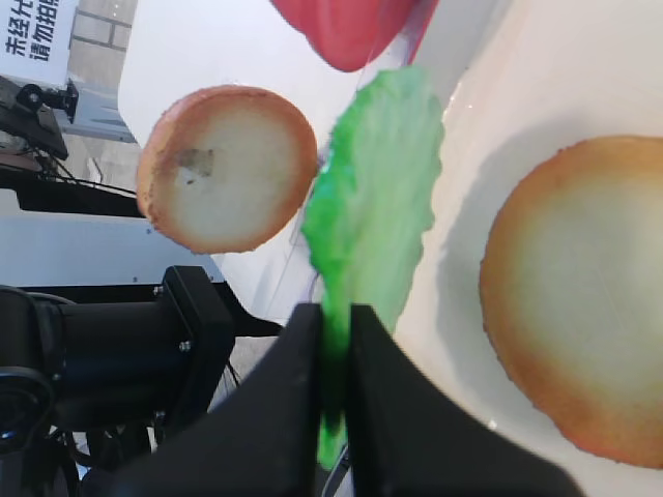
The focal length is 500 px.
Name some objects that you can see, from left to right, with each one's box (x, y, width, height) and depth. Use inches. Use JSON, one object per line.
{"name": "red plastic object", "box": [272, 0, 149, 71], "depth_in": 8.2}
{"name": "white plate", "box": [396, 0, 267, 497], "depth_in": 7.6}

